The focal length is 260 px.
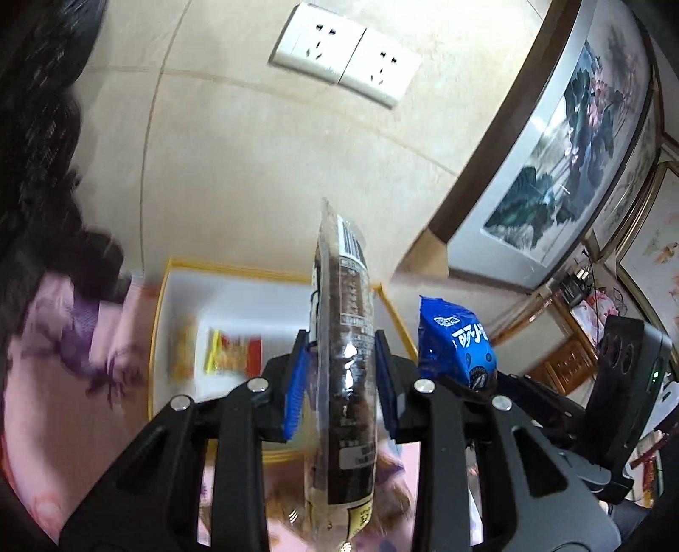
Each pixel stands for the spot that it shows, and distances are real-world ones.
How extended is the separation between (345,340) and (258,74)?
0.302 metres

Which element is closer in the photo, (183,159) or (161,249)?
(183,159)

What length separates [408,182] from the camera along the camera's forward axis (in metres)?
0.385

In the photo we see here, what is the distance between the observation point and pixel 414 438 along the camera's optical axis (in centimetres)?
6.4

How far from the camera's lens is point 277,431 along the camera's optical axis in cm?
5.9

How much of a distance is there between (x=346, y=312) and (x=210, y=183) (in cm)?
30.4

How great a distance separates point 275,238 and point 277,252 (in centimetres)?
2.7

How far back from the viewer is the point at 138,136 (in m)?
0.226

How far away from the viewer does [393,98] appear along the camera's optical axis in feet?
0.923

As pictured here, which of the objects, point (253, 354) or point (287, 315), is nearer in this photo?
point (253, 354)

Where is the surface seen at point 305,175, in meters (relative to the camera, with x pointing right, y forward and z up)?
(-0.046, 0.339, 0.131)

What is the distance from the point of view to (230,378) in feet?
1.032

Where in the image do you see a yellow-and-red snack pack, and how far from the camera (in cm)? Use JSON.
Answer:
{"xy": [234, 352], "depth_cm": 34.2}

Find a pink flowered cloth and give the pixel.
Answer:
(64,360)

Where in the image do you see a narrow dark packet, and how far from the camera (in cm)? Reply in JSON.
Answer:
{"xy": [345, 360], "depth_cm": 8.9}

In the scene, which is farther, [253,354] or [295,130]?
[253,354]

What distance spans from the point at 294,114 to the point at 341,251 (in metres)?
0.255

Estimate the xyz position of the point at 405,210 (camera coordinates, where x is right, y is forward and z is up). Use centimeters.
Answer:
(11.2, 42.4, 10.2)

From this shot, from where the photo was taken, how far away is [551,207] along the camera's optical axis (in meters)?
0.478

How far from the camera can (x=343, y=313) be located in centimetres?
9.7
